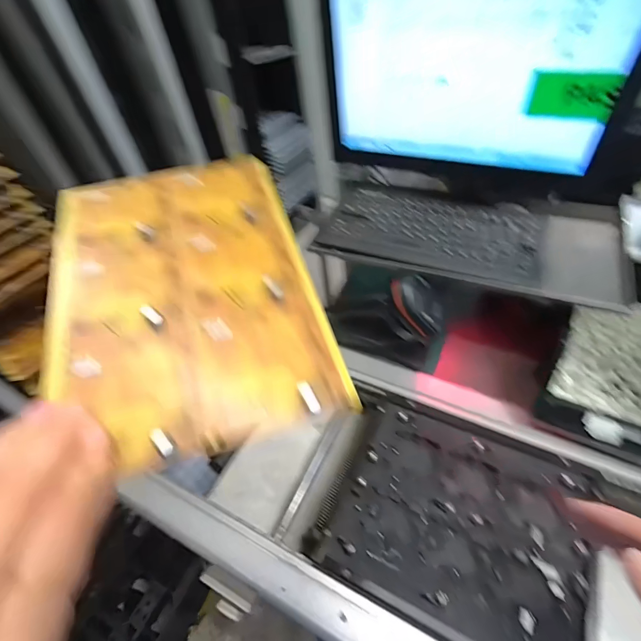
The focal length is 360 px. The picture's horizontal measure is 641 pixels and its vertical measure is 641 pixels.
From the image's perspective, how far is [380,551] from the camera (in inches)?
15.97

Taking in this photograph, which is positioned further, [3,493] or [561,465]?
[561,465]

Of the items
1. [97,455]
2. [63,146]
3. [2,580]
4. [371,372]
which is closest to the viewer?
[2,580]

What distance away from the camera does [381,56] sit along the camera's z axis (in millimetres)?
438

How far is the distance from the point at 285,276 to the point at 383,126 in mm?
380

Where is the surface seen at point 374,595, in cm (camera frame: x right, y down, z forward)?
(5.6, 28.4, 37.7)

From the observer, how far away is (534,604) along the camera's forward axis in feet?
1.184

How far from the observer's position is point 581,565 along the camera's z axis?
369 mm

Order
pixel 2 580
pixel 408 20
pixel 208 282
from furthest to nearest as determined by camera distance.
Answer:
pixel 408 20 > pixel 208 282 > pixel 2 580

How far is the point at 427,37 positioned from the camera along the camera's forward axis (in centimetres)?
40.4

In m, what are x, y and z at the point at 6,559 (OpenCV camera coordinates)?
(-0.097, 0.074, 0.112)

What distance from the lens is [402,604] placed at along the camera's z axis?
0.368 meters

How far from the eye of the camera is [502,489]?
43.5cm

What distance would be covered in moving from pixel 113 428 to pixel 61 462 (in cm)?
2.7

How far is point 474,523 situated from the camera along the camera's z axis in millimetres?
410

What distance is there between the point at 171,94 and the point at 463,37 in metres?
0.372

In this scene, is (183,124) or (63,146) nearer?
(183,124)

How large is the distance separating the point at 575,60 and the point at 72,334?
496 mm

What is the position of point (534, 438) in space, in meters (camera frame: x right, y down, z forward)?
(0.269, 0.148, 0.457)

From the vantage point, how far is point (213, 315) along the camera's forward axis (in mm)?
206

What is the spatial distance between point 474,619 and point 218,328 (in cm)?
38.9

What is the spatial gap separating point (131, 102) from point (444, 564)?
0.899 m
